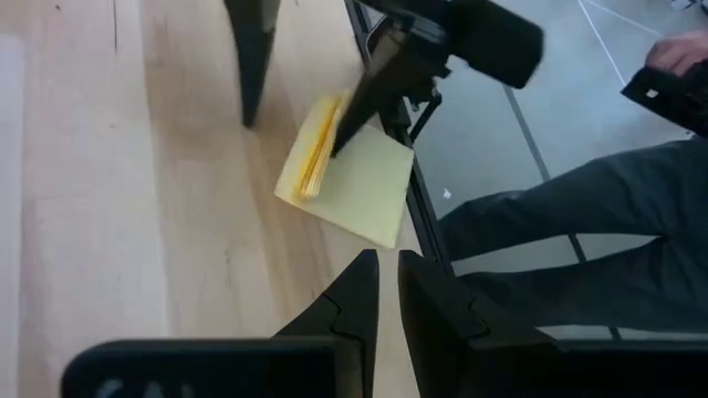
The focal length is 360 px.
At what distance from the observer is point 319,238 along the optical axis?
0.195 meters

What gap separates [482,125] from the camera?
163.6 centimetres

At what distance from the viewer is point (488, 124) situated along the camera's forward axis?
5.439 ft

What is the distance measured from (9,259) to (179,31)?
139 millimetres

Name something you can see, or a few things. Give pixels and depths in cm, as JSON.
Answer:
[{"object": "black frame rail", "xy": [426, 209], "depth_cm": 24.1}]

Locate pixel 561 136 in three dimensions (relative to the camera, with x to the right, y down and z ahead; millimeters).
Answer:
(1062, -342, 1849)

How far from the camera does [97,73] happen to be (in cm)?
17.0

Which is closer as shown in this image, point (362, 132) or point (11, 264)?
point (11, 264)

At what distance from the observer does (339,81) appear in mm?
245

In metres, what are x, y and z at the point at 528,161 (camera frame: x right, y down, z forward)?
(0.810, -0.191, 1.689)

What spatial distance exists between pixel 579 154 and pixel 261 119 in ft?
6.794

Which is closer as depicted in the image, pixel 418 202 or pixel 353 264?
pixel 353 264

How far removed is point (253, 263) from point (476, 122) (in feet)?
5.290

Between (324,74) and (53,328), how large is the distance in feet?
0.639

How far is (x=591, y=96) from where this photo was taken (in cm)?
219.4

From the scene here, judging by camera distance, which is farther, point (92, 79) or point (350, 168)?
point (350, 168)

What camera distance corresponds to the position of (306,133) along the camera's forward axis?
0.701 feet

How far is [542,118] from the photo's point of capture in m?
1.831
